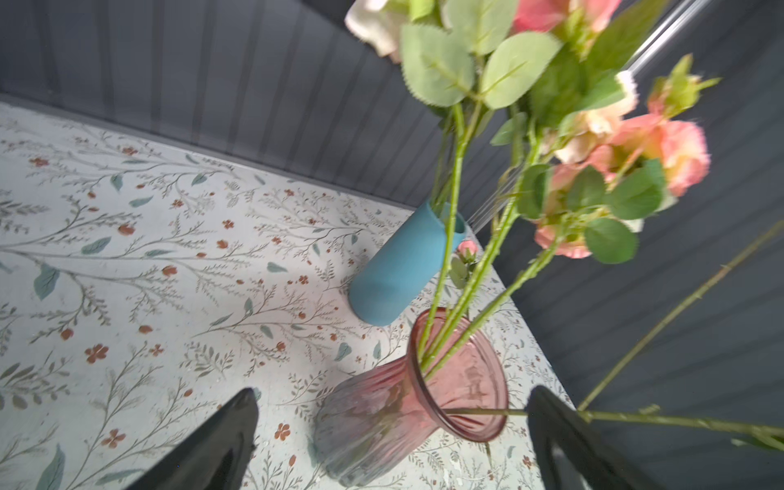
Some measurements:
Judging sizes from this photo as if everything were the same distance away, would you underestimate or overestimate the size of the pink vase seen at (382, 412) relative to the blue vase seen at (406, 262)? Overestimate
If a scanner read this picture from top to bottom, which of the blue vase seen at (406, 262) or the pink vase seen at (382, 412) would get scanned last? The pink vase
A curtain is lowered over the photo from its top edge. Which of the blue vase seen at (406, 262) or the pink vase seen at (382, 412) gets covered first? The blue vase
With focus locked on the pink vase seen at (382, 412), does the blue vase seen at (406, 262) sit in front of the focus or behind the focus? Behind the focus
